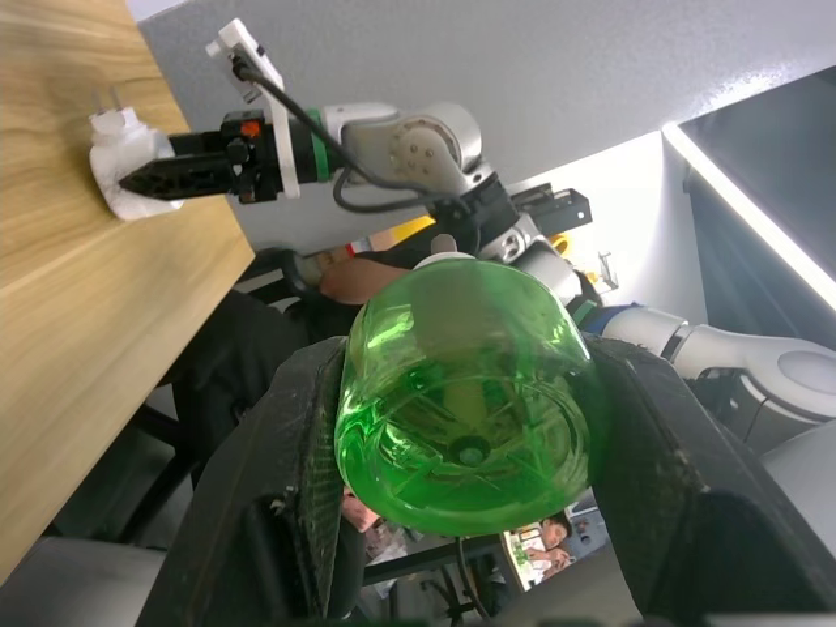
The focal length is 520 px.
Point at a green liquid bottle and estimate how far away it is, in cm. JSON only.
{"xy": [472, 421], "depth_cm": 7.8}
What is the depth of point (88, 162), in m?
0.343
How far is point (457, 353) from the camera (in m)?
0.072
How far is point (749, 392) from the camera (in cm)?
30.1
